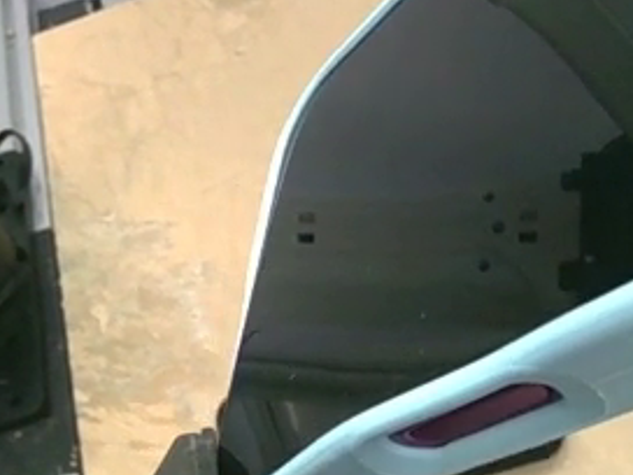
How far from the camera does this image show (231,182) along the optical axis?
0.582 m

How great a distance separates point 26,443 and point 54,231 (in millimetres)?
143

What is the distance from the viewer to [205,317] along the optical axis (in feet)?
1.718

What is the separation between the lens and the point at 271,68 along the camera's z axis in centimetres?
63.7

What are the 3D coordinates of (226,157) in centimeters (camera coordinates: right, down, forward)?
(-5.3, -4.6, 59.6)

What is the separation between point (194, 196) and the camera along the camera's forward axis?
0.582m

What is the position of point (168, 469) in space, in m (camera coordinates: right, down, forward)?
(-0.019, 0.030, 0.127)

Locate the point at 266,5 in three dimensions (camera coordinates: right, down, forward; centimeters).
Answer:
(-3.3, -15.0, 67.8)

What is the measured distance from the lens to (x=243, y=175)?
0.584 meters

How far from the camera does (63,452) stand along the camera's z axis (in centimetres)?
48.5

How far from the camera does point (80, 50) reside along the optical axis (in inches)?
27.40

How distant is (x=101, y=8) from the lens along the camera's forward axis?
75.7 centimetres

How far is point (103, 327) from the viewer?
0.536 m
